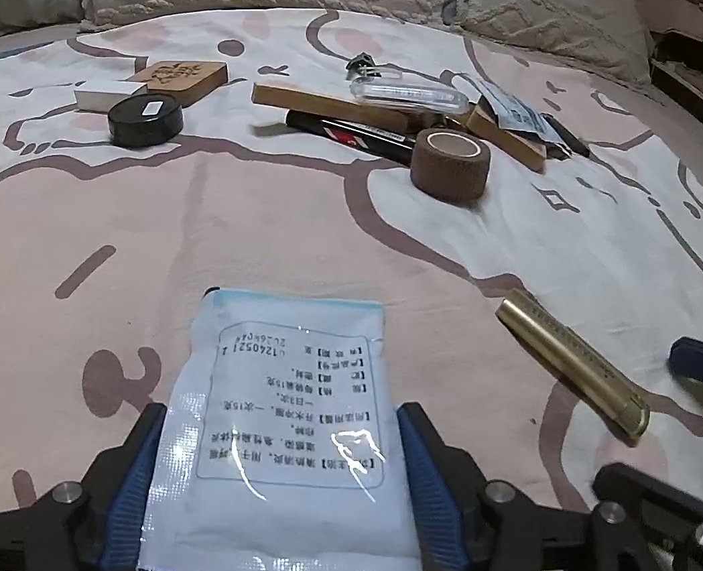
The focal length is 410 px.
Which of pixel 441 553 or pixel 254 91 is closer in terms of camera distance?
pixel 441 553

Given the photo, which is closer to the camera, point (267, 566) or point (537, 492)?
point (267, 566)

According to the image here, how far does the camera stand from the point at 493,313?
6.10 inches

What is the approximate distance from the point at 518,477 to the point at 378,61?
14.52 inches

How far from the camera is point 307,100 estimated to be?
223 millimetres

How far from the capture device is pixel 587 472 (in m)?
0.113

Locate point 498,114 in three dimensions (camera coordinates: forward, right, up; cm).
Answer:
(26.1, 10.7, 11.9)

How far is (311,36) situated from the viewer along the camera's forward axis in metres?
0.354

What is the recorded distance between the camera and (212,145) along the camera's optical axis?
0.216 metres

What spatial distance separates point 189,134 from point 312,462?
8.09 inches

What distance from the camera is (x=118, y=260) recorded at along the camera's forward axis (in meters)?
0.146

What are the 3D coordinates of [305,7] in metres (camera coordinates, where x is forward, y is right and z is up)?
(0.596, -0.058, 0.485)

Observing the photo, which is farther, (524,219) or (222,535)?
(524,219)

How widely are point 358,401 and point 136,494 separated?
6.4 centimetres

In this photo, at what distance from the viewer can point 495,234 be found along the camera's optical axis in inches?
7.54

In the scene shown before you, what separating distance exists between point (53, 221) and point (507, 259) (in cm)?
21.3

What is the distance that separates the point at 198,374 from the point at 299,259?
0.216 feet

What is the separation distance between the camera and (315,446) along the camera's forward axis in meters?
0.100

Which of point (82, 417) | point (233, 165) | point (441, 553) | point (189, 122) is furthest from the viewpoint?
point (189, 122)

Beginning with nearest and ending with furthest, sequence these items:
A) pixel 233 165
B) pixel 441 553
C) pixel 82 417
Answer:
pixel 441 553 < pixel 82 417 < pixel 233 165

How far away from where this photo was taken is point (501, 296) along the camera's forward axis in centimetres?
16.3

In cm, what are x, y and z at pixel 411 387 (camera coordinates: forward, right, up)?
(12.7, 1.9, -3.2)

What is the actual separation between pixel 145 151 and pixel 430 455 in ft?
0.706
